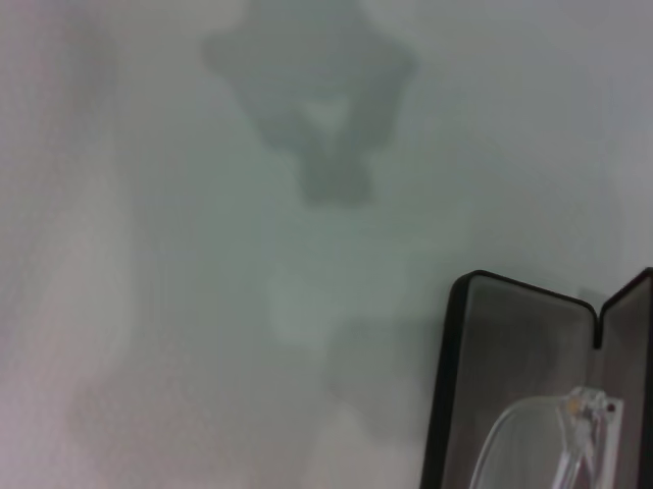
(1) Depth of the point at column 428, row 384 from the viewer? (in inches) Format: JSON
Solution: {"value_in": 11.0}
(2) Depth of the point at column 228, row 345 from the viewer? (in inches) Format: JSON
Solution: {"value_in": 10.0}
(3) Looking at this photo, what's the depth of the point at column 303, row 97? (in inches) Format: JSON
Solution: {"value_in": 11.5}
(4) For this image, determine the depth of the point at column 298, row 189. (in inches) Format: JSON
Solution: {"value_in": 11.0}
